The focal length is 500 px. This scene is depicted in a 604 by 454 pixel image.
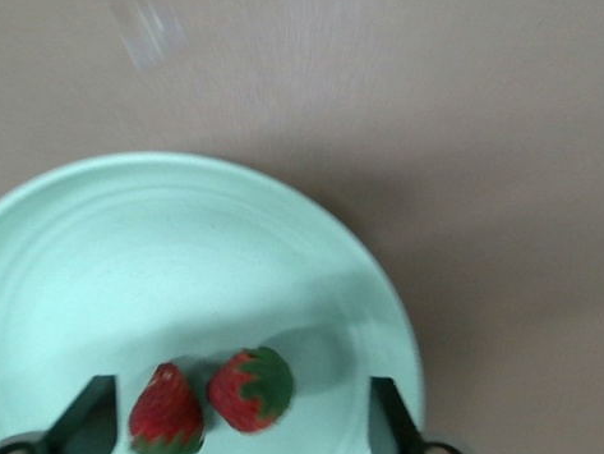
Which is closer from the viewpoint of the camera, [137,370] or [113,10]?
[113,10]

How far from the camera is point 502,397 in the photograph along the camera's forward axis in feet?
0.711

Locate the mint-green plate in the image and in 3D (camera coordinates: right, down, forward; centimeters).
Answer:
[54, 278], at (-10.3, 2.1, 20.0)

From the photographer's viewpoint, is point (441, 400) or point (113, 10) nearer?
point (113, 10)

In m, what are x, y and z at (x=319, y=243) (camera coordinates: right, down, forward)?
(0.006, 0.006, 0.186)

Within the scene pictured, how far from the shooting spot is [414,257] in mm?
204

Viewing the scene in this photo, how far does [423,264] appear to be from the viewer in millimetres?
204

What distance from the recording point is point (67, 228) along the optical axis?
0.631ft

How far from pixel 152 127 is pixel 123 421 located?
0.127 meters

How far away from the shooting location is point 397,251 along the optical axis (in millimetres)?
203

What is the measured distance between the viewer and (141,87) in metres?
0.190

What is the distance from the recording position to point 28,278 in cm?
19.9

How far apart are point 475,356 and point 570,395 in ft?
0.144

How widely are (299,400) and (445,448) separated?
0.342 ft

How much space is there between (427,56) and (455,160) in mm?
41

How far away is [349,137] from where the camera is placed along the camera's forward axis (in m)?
0.194

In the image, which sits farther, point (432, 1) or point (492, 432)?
point (492, 432)

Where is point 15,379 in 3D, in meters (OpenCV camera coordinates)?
(-0.123, 0.066, 0.208)
